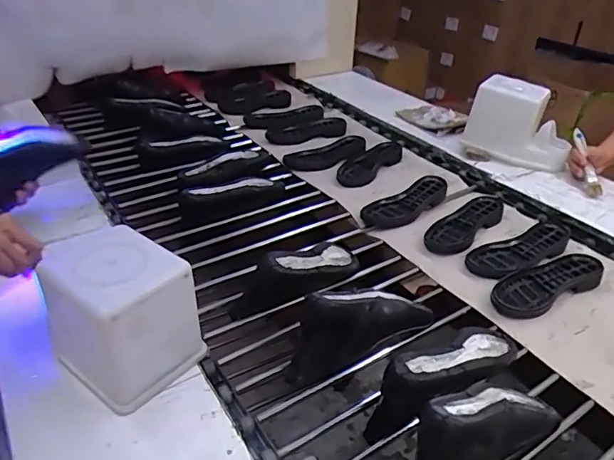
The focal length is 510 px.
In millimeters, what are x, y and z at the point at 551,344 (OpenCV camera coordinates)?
(383, 179, 791)

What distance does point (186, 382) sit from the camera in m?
0.666

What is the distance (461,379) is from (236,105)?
50.94 inches

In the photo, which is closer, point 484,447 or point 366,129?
point 484,447

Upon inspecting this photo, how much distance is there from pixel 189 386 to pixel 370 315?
27.3cm

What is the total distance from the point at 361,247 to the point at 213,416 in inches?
19.40

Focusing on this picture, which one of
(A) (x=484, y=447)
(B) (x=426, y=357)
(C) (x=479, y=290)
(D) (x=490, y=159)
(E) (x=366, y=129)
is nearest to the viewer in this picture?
(A) (x=484, y=447)

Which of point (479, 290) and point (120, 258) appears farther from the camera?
point (479, 290)

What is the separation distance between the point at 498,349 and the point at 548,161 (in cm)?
67.9

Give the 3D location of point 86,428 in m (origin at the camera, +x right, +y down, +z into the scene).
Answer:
(-0.266, 0.239, 0.609)

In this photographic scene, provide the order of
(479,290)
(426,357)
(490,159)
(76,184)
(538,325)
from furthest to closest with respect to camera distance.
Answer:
(490,159), (76,184), (479,290), (538,325), (426,357)

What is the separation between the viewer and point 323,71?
6.278ft

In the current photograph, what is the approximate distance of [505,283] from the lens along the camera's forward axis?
0.877m

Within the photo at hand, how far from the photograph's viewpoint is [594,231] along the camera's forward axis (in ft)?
3.405

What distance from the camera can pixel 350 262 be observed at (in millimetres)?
895

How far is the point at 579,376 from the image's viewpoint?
0.739 meters

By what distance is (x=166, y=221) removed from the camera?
1091 millimetres

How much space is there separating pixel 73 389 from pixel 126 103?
3.451 ft

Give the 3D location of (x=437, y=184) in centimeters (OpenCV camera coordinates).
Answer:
(29.8, -10.5, 115.0)

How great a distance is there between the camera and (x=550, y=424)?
0.633m

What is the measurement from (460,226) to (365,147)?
380 mm

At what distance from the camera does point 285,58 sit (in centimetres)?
178.7

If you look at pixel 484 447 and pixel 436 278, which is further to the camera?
pixel 436 278
